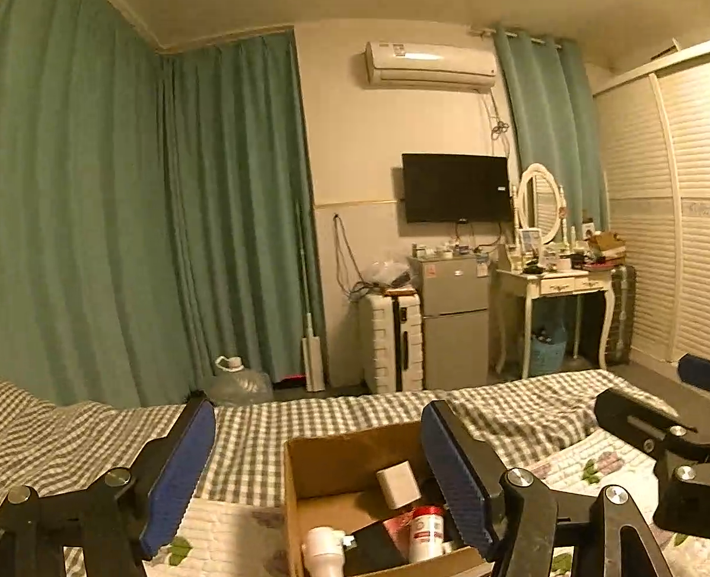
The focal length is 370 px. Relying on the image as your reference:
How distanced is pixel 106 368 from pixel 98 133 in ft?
3.519

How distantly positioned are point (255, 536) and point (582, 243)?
260.9 cm

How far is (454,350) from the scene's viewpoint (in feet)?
6.558

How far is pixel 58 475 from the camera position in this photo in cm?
35.4

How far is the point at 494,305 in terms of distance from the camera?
223.6 cm

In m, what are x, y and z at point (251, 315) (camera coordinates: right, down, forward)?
(-0.666, 0.174, 2.297)

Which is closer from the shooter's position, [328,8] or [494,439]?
[494,439]

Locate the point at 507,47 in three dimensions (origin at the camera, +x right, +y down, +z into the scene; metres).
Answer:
(1.170, -1.776, 2.097)

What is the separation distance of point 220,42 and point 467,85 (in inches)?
68.44

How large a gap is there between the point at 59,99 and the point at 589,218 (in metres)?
3.198

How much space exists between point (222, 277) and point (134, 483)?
7.614 ft

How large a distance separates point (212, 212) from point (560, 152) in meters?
2.449

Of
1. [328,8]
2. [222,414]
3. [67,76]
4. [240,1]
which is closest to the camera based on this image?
[222,414]

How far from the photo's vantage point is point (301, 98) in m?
2.137

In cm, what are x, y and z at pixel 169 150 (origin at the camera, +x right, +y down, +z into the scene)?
(-117.3, -91.8, 203.7)

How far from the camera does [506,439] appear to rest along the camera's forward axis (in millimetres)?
501

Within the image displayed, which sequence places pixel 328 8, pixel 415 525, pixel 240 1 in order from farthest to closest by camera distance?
pixel 328 8
pixel 240 1
pixel 415 525

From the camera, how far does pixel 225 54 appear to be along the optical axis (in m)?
2.048

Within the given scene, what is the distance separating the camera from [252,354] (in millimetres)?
2328

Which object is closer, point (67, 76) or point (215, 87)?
point (67, 76)

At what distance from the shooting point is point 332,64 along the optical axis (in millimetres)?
2118

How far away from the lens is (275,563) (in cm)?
31.6
